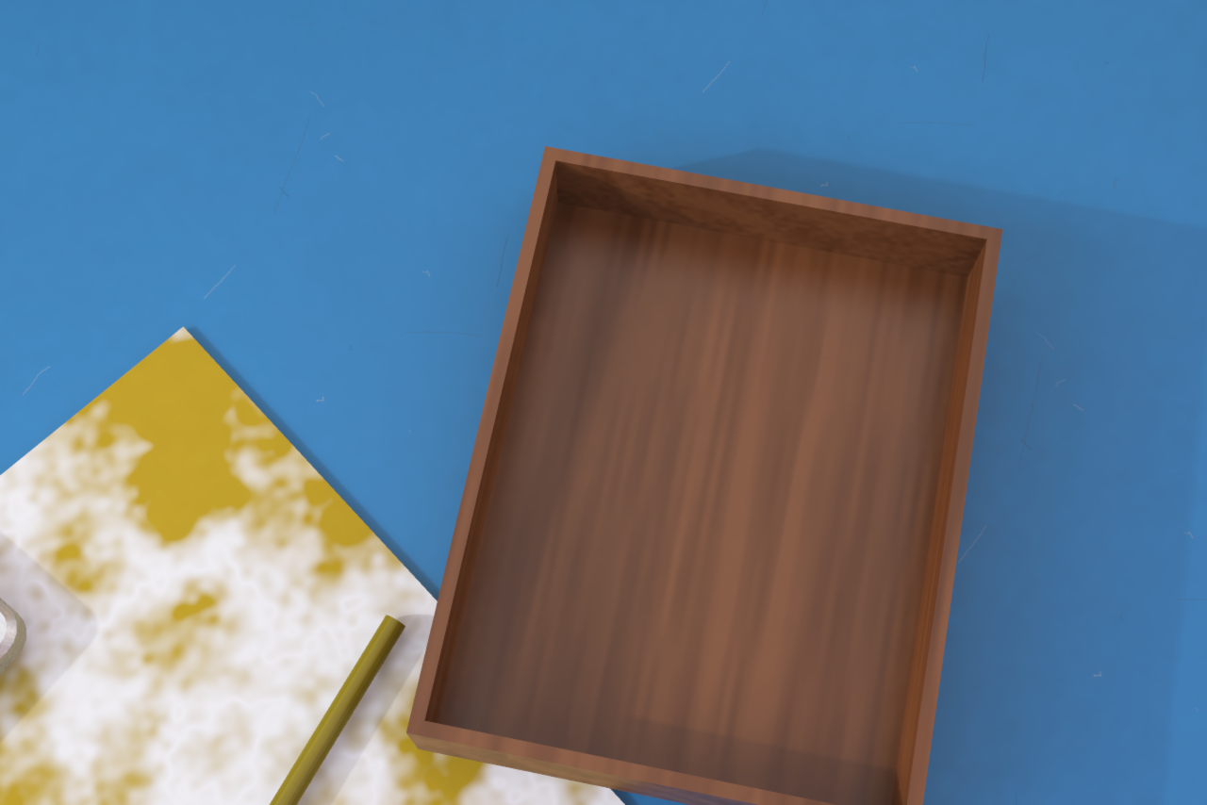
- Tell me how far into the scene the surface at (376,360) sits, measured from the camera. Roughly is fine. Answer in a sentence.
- The surface at (376,360) is at a depth of 19 inches.
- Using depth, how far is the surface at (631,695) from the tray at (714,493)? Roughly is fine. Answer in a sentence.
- distance from the surface at (631,695) to the tray at (714,493) is roughly 2 inches
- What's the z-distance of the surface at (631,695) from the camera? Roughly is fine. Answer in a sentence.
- The camera sees the surface at (631,695) at a depth of 18 inches.
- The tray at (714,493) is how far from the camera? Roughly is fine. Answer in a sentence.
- Along the camera's viewing axis, the tray at (714,493) is 18 inches out.
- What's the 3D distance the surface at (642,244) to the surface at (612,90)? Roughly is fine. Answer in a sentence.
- The surface at (612,90) lies at a distance from the surface at (642,244) of about 2 inches.
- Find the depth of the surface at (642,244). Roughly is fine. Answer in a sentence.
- From the viewpoint of this photo, the surface at (642,244) is 19 inches away.
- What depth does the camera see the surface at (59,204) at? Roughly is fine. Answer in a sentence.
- In camera coordinates, the surface at (59,204) has a depth of 20 inches.
